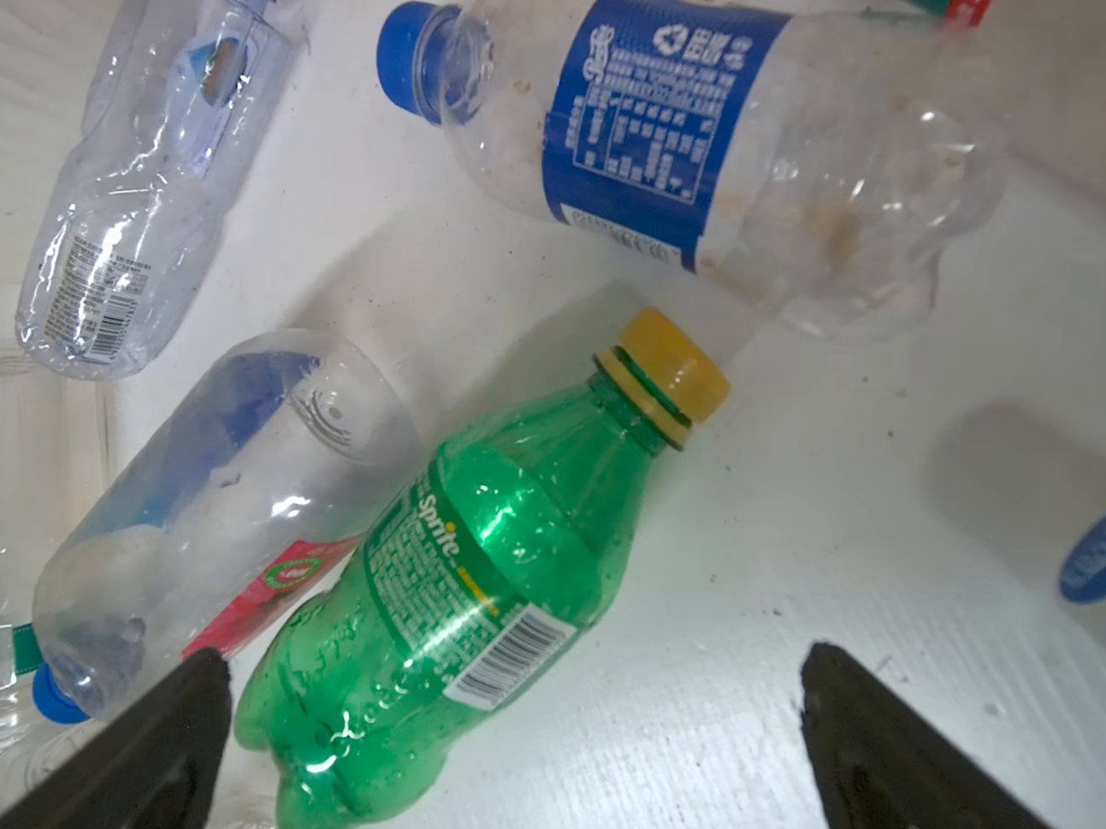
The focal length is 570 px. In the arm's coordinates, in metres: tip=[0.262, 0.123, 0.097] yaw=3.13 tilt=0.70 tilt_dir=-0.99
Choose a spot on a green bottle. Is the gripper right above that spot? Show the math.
Green bottle: pixel (477, 564)
Where the gripper would land: (603, 598)
Offset right in the picture: about -0.025 m
Offset up in the picture: about 0.009 m
Picture right, in the arm's axes = (cos(yaw), sin(yaw)) = (cos(3.13), sin(3.13)) = (-1.000, 0.012)
Picture up, in the arm's axes = (-sin(yaw), cos(yaw)) = (-0.012, -1.000)
Move = offset right * picture right + offset up * picture up = -0.025 * (-1.000, 0.012) + 0.009 * (-0.012, -1.000) = (0.025, -0.009) m
New position = tip + move = (0.262, 0.123) + (0.025, -0.009) = (0.287, 0.114) m
Length of the move = sqrt(0.025^2 + (-0.009)^2) = 0.027 m
Lined up (within 0.02 m)? 0.027 >= 0.02, so no
